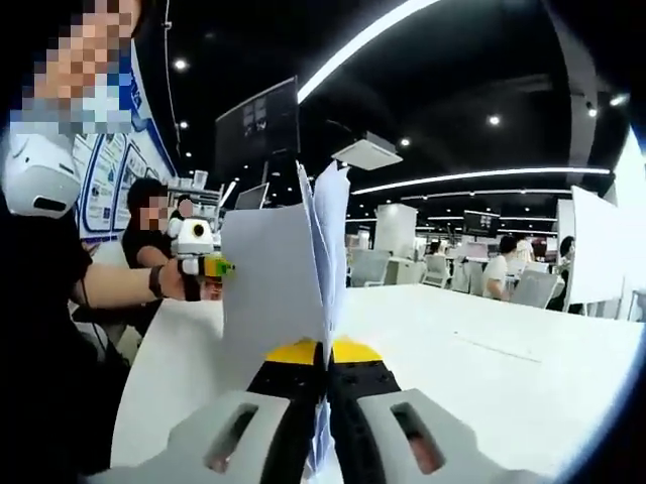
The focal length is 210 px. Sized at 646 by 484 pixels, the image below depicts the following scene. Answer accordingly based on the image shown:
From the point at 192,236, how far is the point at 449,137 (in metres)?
3.704

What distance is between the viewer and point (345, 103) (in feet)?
8.098

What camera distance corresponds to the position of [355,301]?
667 millimetres

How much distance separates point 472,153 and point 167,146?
6001 millimetres

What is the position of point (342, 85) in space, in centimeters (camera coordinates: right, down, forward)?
(24.2, -200.0, 209.7)

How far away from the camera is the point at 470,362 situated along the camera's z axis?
260 mm

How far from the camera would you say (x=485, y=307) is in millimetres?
619

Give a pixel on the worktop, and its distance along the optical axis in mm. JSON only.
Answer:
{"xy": [485, 363], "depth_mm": 246}

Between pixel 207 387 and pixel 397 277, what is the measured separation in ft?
12.411

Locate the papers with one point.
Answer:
(293, 272)

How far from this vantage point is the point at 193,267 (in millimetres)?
271

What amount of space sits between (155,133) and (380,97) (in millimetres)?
3596

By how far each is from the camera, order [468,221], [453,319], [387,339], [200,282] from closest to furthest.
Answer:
1. [200,282]
2. [387,339]
3. [453,319]
4. [468,221]

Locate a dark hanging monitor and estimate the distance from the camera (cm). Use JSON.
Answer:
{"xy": [255, 126], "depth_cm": 82.3}

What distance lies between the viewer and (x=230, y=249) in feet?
0.918

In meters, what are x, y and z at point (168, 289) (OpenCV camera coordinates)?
(-0.285, 0.082, 0.309)

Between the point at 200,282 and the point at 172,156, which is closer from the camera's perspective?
the point at 200,282

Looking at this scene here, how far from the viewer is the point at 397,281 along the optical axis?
3628 mm

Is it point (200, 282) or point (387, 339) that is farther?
point (387, 339)

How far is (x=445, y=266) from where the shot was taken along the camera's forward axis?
3128mm
